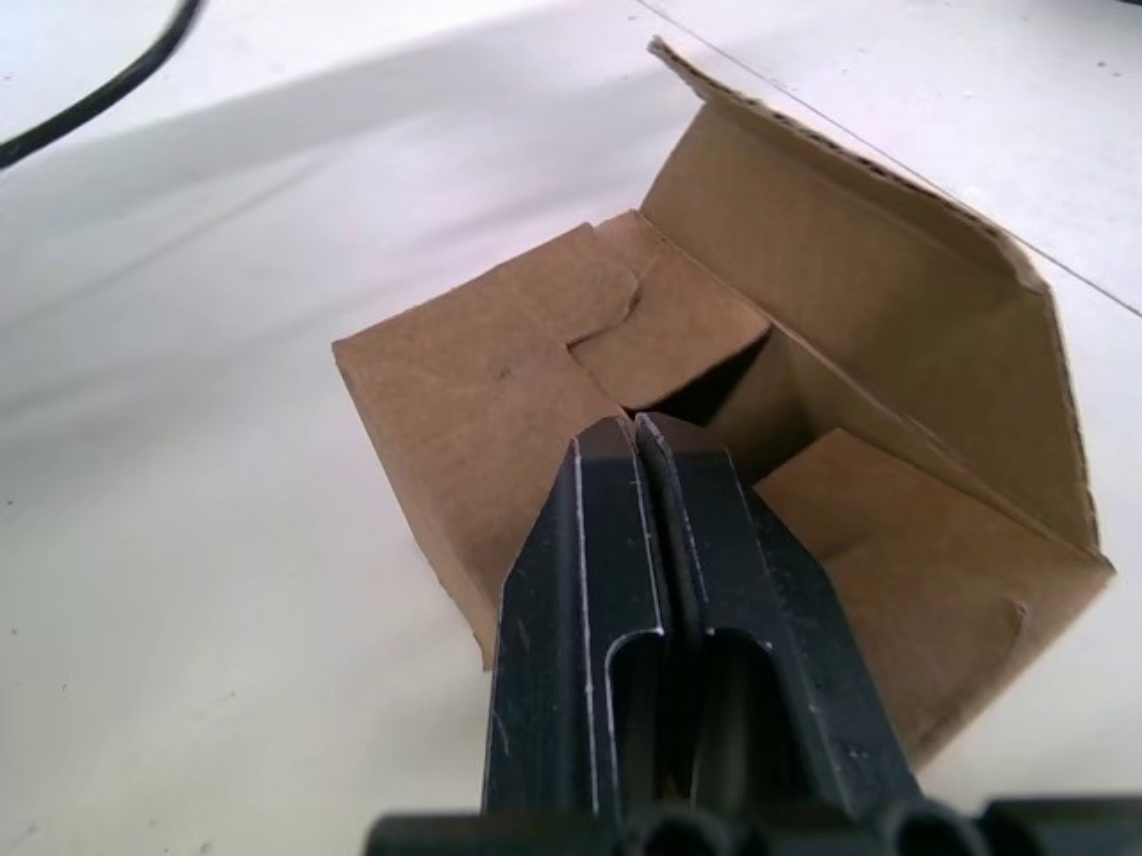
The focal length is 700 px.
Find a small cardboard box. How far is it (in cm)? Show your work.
Position in the image: (791, 298)
Edge pixels: (549, 243), (984, 701)
Apparent size = √((984 - 549)² + (701 - 243)²) = 632 px
Real size ≈ 9.9 cm
Depth = focal length × real size / apparent size = 700 × 9.9 / 632 = 11.0 cm
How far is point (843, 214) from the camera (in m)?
0.10
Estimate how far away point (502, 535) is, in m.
0.10
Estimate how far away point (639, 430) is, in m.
0.10
